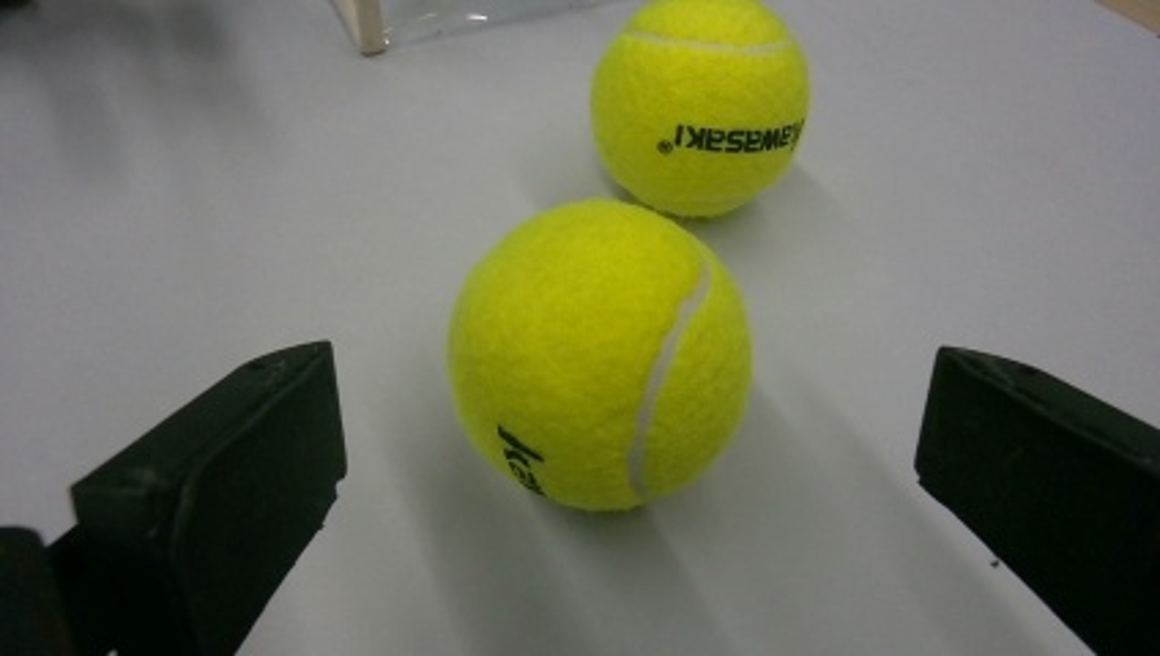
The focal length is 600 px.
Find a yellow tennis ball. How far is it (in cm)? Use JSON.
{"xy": [597, 337], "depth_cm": 10.3}
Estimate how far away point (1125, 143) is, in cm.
23.8
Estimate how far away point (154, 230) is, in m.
0.190
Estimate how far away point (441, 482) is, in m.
0.149
